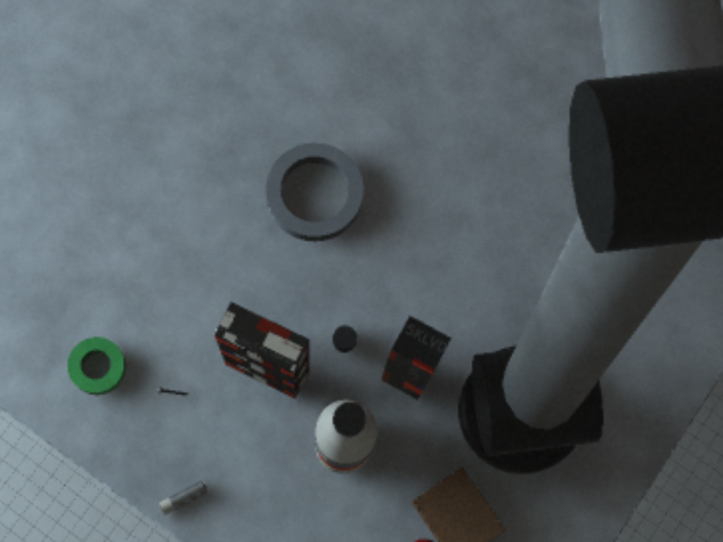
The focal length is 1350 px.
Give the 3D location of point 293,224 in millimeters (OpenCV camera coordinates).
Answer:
(-74, -51, 1481)

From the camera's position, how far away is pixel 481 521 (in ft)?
4.645

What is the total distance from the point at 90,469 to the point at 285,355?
29.2 centimetres

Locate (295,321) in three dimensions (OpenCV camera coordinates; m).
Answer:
(-0.072, 0.056, 1.480)

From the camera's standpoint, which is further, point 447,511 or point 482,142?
point 482,142

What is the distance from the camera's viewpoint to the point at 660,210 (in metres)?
0.754

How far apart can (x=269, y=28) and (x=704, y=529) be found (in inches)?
42.63

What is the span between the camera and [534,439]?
4.347 ft

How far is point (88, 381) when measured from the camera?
4.718 feet

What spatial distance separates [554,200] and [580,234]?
0.620 m

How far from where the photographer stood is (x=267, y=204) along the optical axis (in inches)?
59.00

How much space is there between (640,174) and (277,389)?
771 mm

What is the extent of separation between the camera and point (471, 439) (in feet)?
4.678

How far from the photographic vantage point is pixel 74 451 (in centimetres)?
143.9

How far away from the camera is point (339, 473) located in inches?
56.77
